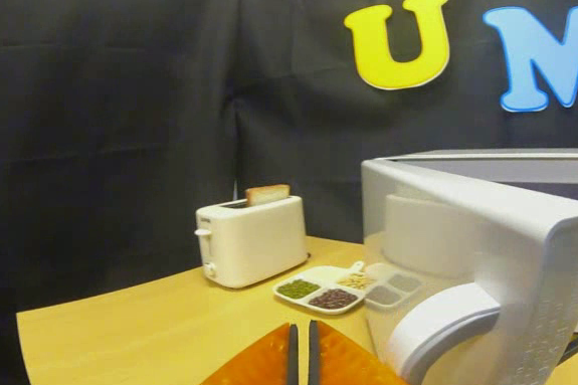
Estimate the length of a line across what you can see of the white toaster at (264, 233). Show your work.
Physical size ≈ 21.2 cm
Edge pixels: (200, 248), (304, 225)
Size in the image = √((304 - 200)² + (248 - 225)²) = 107 px
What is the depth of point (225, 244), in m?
0.559
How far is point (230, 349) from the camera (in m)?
0.373
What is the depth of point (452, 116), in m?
0.688
